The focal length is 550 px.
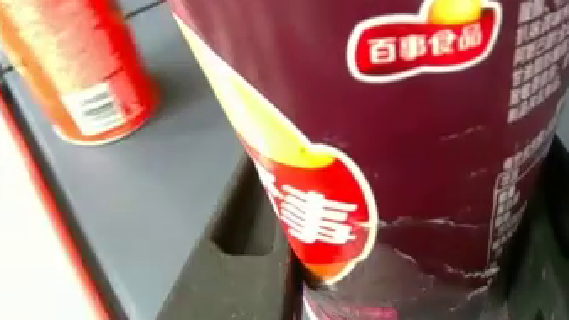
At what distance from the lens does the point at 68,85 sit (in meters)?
0.323

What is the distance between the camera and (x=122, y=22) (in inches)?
12.90

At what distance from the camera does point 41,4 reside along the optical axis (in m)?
0.285

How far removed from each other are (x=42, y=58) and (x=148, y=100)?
0.227 feet

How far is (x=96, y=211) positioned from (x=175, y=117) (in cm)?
7.6

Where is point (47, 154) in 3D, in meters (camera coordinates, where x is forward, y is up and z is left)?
(0.356, 0.005, 0.141)

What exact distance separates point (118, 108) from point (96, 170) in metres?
0.039

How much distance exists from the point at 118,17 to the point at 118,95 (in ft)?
0.151

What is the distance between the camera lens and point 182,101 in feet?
1.210

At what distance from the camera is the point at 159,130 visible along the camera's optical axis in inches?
13.95

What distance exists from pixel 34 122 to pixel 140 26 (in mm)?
103

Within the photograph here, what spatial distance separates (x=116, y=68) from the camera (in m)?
0.333

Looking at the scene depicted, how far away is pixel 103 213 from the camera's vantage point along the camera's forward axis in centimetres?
31.9

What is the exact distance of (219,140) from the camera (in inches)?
13.51

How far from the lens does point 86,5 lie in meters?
0.301

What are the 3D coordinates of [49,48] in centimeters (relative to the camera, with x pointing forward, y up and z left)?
(30.5, 6.0, 12.2)

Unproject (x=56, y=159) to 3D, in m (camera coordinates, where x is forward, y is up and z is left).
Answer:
(0.350, 0.001, 0.134)
